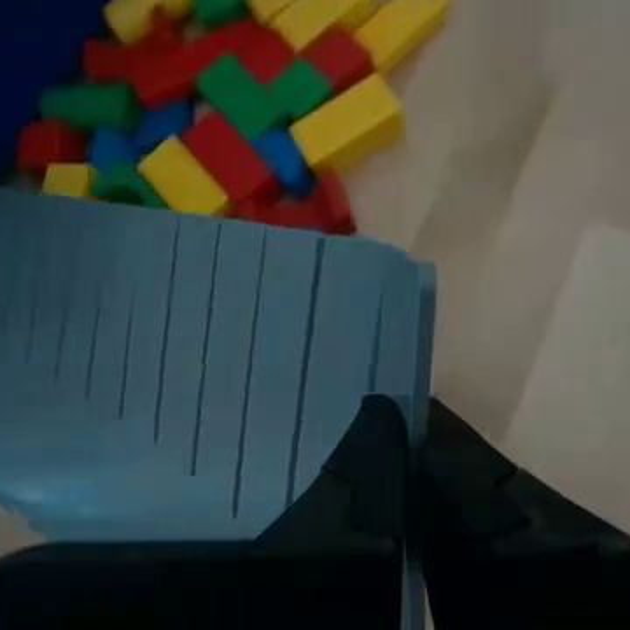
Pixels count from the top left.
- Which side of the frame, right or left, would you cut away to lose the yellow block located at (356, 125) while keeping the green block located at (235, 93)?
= right
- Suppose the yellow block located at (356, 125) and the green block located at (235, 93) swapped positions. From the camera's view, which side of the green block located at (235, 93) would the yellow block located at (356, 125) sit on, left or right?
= left
